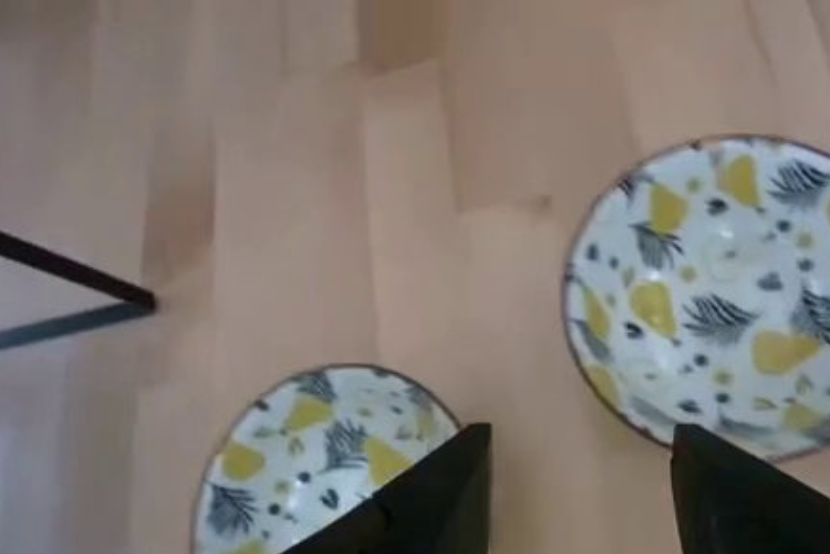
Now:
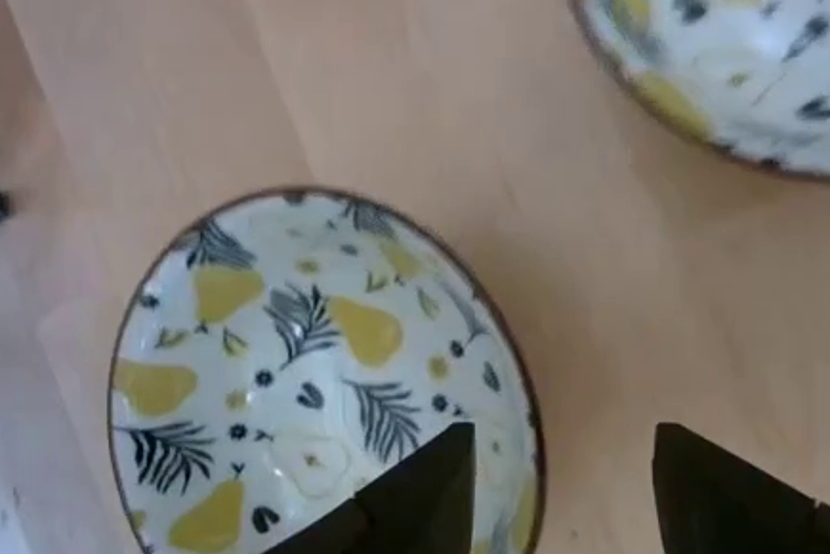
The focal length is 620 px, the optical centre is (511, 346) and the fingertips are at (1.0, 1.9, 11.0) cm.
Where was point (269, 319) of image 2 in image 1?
[325, 439]
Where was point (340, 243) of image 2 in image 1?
[393, 405]
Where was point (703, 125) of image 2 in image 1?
[615, 400]
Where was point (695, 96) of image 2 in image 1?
[619, 382]
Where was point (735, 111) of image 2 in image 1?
[642, 396]
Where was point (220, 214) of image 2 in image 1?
[330, 369]
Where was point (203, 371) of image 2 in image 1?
[270, 460]
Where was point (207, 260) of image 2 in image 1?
[309, 392]
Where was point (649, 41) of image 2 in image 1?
[601, 347]
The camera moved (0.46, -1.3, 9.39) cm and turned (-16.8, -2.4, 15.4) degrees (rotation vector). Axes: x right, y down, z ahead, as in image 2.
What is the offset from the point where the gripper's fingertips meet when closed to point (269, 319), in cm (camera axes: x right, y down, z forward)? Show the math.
Match in image 1: (325, 439)
Lens distortion: small
Without the rotation = (325, 439) rotated by (16.8, 2.4, -15.4) degrees = (361, 300)
Shift in x = 361 - 269 = 92 px
Pixels from centre = 361 - 511 = -150 px
Depth = (focal length * move right - pixels from centre * move ahead) / shift = (620 * 0.46 - (-150) * 9.39) / 92 = (285.2 - (-1408.5)) / 92 = 1693.7 / 92 = 18.4 cm
Right of the camera = (x - centre x) * depth / focal length = (269 - 511) * 18.4 / 620 = -7.2 cm
Down from the camera = (y - centre y) * depth / focal length = (319 - 346) * 18.4 / 620 = -0.8 cm
From the fingertips = (right, down, depth) - fingertips = (-7.2, -0.8, 18.4) - (1.0, 1.9, 11.0) = (-8.2, -2.7, 7.4) cm
Between the fingers? no
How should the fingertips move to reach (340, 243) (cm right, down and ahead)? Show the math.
Match in image 1: (393, 405)
Lens distortion: small
Without the rotation = (393, 405) rotated by (16.8, 2.4, -15.4) degrees = (414, 250)
Shift in x = 414 - 340 = 74 px
Pixels from centre = 414 - 511 = -97 px
Depth = (focal length * move right - pixels from centre * move ahead) / shift = (620 * 0.46 - (-97) * 9.39) / 74 = (285.2 - (-910.83)) / 74 = 1196.03 / 74 = 16.2 cm
Right of the camera = (x - centre x) * depth / focal length = (340 - 511) * 16.2 / 620 = -4.5 cm
Down from the camera = (y - centre y) * depth / focal length = (243 - 346) * 16.2 / 620 = -2.7 cm
From the fingertips = (right, down, depth) - fingertips = (-4.5, -2.7, 16.2) - (1.0, 1.9, 11.0) = (-5.5, -4.6, 5.2) cm
Between the fingers? no
